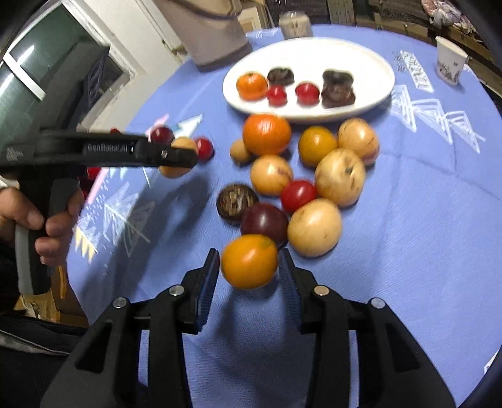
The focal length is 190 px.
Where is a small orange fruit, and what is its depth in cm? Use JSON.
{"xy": [249, 260], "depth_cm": 10.8}
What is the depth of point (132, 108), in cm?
104.4
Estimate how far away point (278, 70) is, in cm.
23.3
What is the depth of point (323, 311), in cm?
6.4
